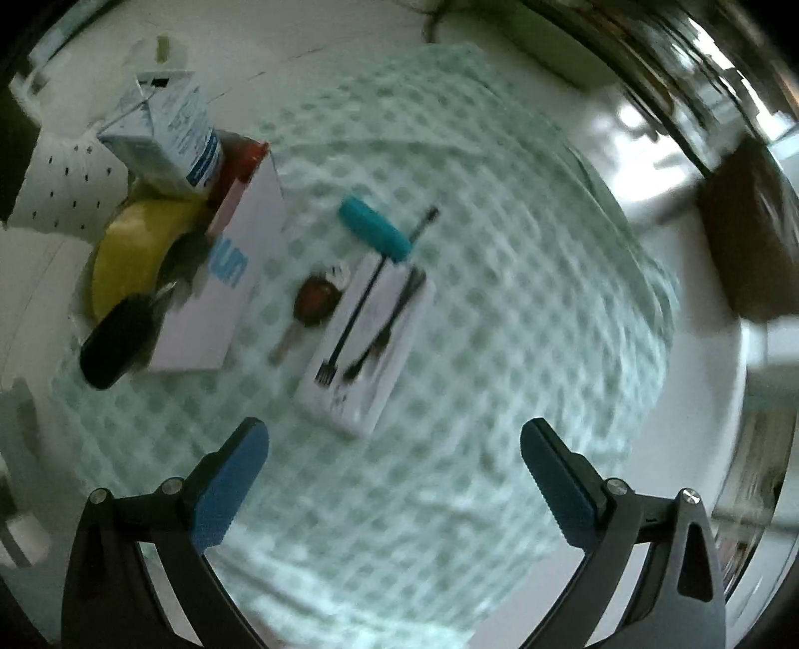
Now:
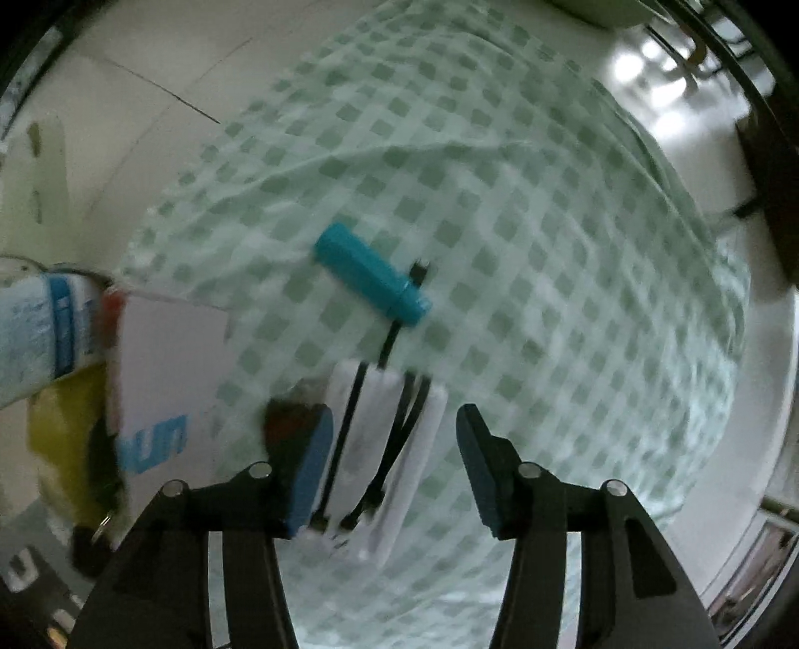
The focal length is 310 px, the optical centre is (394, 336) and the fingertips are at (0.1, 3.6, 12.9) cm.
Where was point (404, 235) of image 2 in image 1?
[415, 192]
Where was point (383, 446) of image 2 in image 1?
[389, 314]
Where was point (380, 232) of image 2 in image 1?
[400, 187]
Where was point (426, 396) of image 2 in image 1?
[423, 284]
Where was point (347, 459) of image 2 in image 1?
[363, 319]
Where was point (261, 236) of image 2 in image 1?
[323, 171]
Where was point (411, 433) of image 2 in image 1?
[410, 306]
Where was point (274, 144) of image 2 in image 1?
[337, 122]
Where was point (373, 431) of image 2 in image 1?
[384, 303]
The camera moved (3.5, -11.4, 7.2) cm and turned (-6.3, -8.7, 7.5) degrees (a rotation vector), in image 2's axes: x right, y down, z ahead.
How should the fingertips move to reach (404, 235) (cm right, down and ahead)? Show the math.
Match in image 1: (415, 192)
Lens distortion: too large to triangulate
Depth: about 18.7 cm
Right of the camera: about 0.6 cm
Down from the camera: about -6.3 cm
From the fingertips = (right, down, depth) - fingertips = (0.6, -6.3, 18.7) - (0.1, 3.6, 12.9) = (0.5, -9.9, 5.8) cm
Between the fingers? no
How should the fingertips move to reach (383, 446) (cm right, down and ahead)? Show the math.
Match in image 1: (389, 314)
Lens distortion: small
With the camera's turn undone = (389, 314) rotated by (6.3, 8.7, -7.5) degrees = (431, 277)
Parallax in y = 277 - 446 = -169 px
Pixels from centre = 277 - 336 = -59 px
Depth = (focal length * move down - pixels from centre * move ahead) / parallax = (310 * (-11.4) - (-59) * 7.2) / (-169) = (-3534 - (-424.8)) / (-169) = -3109.2 / (-169) = 18.4 cm
Right of the camera: about -0.7 cm
Down from the camera: about 6.8 cm
From the fingertips = (right, down, depth) - fingertips = (-0.7, 6.8, 18.4) - (0.1, 3.6, 12.9) = (-0.8, 3.2, 5.5) cm
Between the fingers? no
